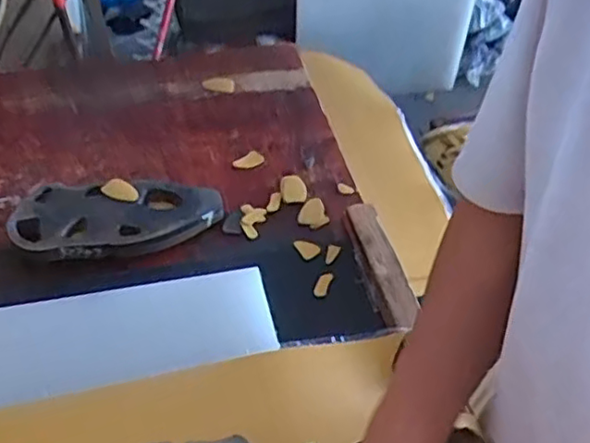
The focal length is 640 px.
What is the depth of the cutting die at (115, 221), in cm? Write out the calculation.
Edge pixels: (6, 223), (225, 215)
Real span ≈ 23.0 cm
Apparent span = sqrt((225 - 6)^2 + (223 - 215)^2) = 219 px
Depth = focal length * real span / apparent span = 640 * 23.0 / 219 = 67.2 cm
